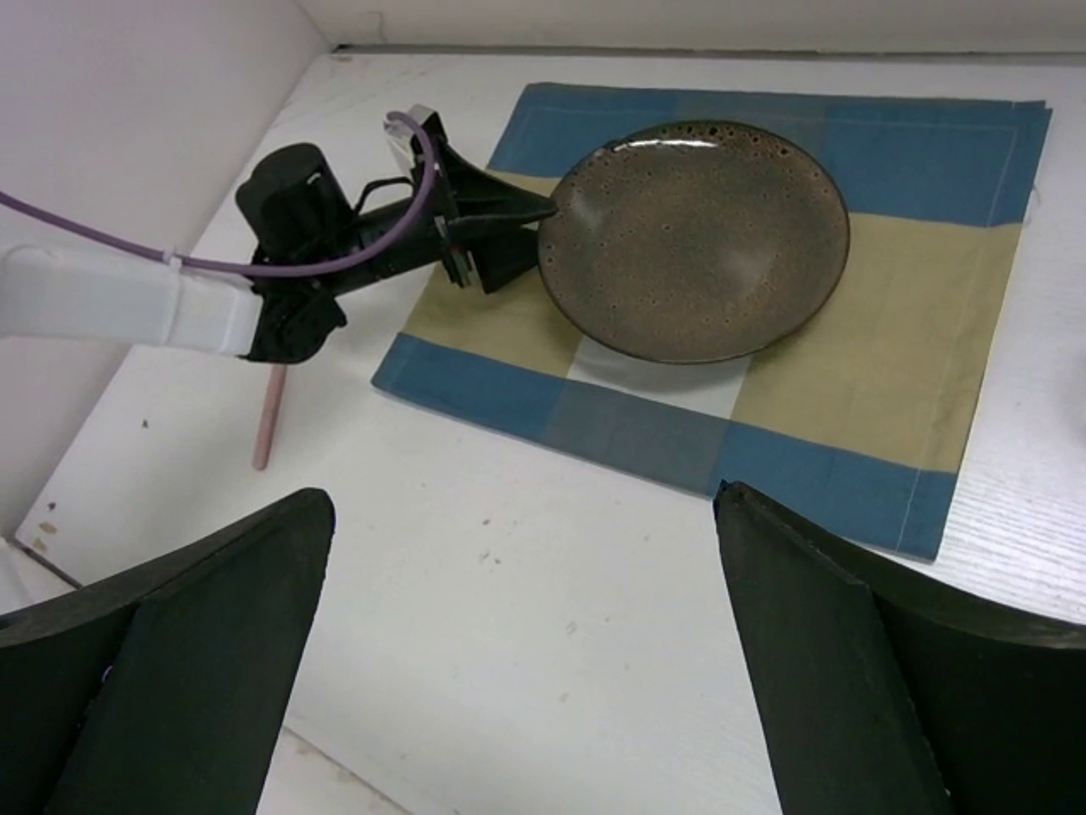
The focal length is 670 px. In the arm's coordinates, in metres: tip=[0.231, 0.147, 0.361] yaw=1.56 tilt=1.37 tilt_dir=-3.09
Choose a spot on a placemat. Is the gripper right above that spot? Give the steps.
Placemat: at (842, 420)
Spot straight below the gripper: (718, 672)
Gap right in the picture ≈ 0.106 m
Gap up in the picture ≈ 0.156 m
Picture right, in the arm's axes = (cos(yaw), sin(yaw)) = (cos(1.56), sin(1.56)) = (0.011, 1.000)
Picture up, in the arm's axes = (-sin(yaw), cos(yaw)) = (-1.000, 0.011)
Move = gap right * picture right + gap up * picture up = 0.106 * (0.011, 1.000) + 0.156 * (-1.000, 0.011) = (-0.155, 0.108) m
Target = tip + move = (0.231, 0.147) + (-0.155, 0.108) = (0.076, 0.255) m
Length of the move = sqrt((-0.155)^2 + 0.108^2) = 0.189 m
Lined up (within 0.02 m)? 0.189 >= 0.02, so no
